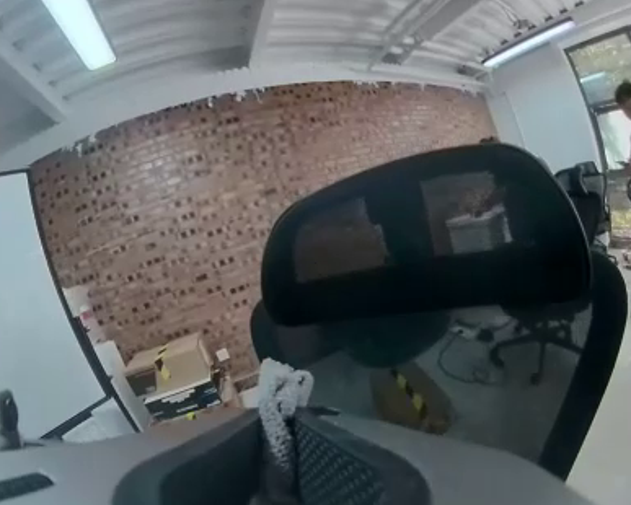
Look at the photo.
[request] If I'm looking through this camera, how far away is the point at (88, 204)? (in m)
[reply] It's roughly 1.30 m from the lens.
[request] I want to know how far the point at (145, 399) is from the camera. (in m)
[reply] The point at (145, 399) sits about 1.05 m away.
[request] Figure out whether the point at (165, 320) or the point at (141, 354) is nearer the camera.
[reply] The point at (141, 354) sits closer.
[request] depth from camera for the point at (85, 382)
(in m)
[reply] That's 0.51 m.
[request] Work out how far the point at (139, 168) is from the camera's viewpoint. (in m)
[reply] It's about 1.44 m away.
[request] What depth would a depth sensor at the camera report for the point at (242, 118)? (in m)
[reply] I'd estimate 1.71 m.
[request] Let me check the distance from the point at (85, 382) to the point at (88, 204). (in m)
[reply] About 1.39 m, straight-line.
